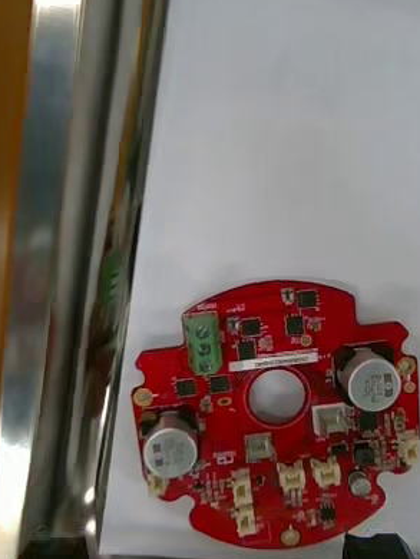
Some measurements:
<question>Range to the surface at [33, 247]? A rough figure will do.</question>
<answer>140 mm</answer>
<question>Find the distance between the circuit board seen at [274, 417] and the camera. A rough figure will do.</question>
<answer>184 mm</answer>
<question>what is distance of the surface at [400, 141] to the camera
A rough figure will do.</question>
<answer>163 mm</answer>
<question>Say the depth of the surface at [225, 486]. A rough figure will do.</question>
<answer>181 mm</answer>
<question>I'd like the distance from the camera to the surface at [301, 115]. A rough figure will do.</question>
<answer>160 mm</answer>
